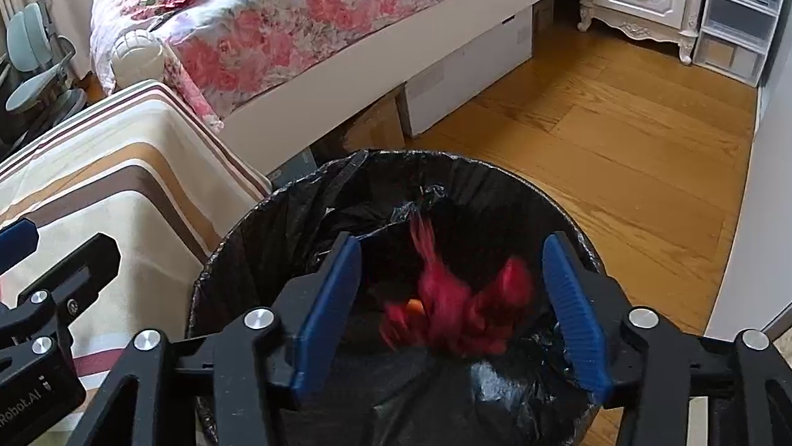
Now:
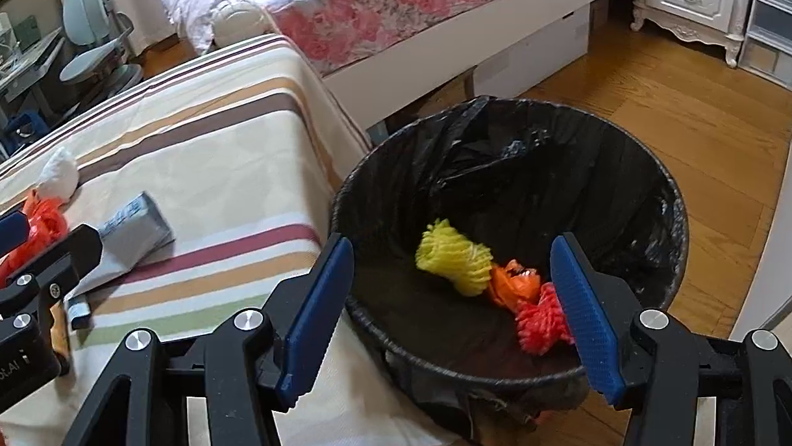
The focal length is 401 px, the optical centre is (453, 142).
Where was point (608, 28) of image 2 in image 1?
[555, 29]
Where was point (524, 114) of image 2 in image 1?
[415, 168]
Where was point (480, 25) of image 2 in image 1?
[408, 38]
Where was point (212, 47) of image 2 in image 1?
[117, 86]
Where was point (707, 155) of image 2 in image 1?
[662, 161]
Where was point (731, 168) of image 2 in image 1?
[689, 174]
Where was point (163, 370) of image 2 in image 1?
on the gripper
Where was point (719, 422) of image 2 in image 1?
on the gripper
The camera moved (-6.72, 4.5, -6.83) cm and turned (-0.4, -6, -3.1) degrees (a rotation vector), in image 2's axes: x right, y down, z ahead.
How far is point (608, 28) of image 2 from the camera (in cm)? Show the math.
Match in image 1: (555, 29)
Lens distortion: too large to triangulate
Depth ≈ 172.5 cm
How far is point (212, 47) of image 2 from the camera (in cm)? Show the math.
Match in image 1: (117, 86)
Lens distortion: too large to triangulate
Depth ≈ 61.0 cm
